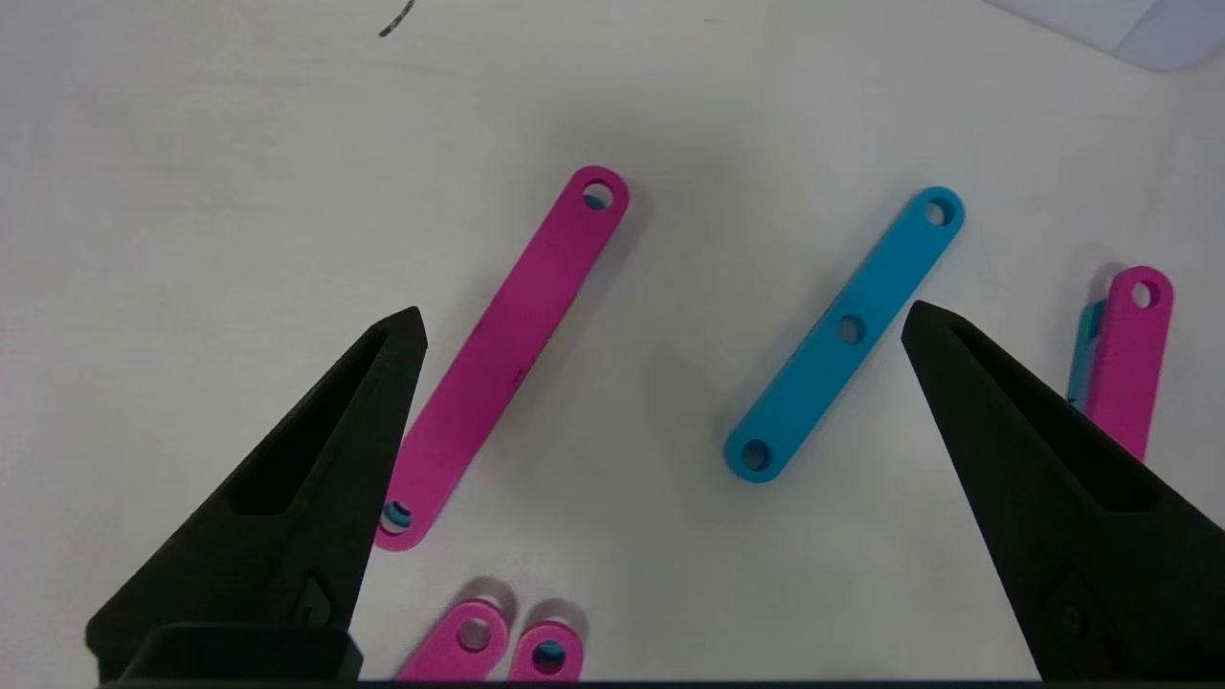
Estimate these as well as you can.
### From this photo, how wide is the pink strip at pixel (529, 304) in centimetres? Return JSON.
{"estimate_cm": 2.0}

### how long is the thing, the pink strip at pixel (529, 304)
(in centimetres) Return JSON.
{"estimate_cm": 13.1}

### What depth does the camera see the blue strip at pixel (771, 432) at in centimetres? Return JSON.
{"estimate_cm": 19.3}

